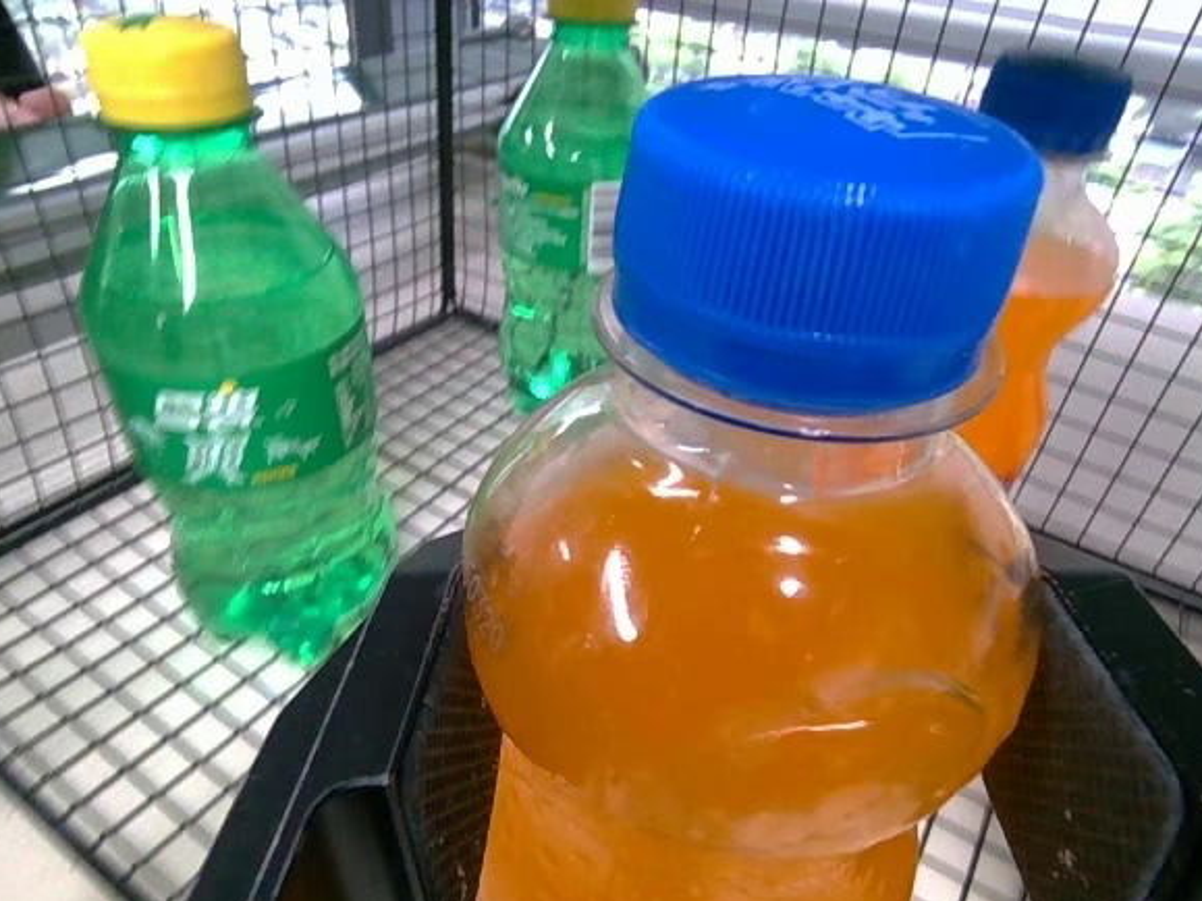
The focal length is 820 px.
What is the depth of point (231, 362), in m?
0.18
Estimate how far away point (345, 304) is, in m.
0.20
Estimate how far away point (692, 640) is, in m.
0.07
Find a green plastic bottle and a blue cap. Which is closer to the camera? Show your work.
Green plastic bottle: pixel (571, 115), depth ≈ 27.8 cm
Blue cap: pixel (756, 185), depth ≈ 5.3 cm
Depths: 5.3 < 27.8
Closer to the camera: blue cap
